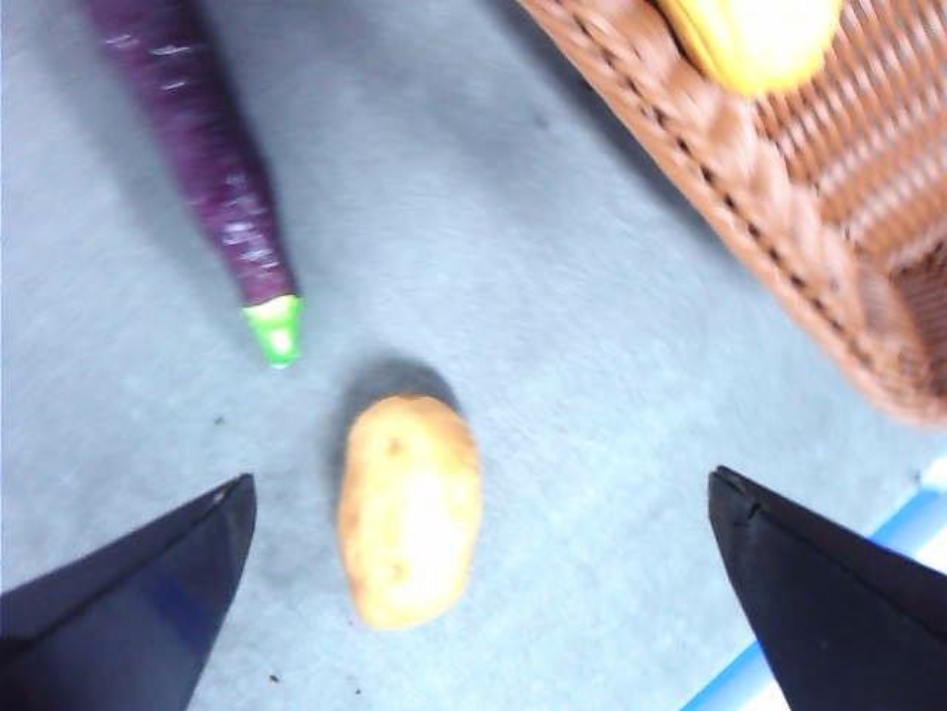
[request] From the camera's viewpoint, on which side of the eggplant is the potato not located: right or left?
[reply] Left.
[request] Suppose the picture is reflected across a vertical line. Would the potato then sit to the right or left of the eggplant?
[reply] Left.
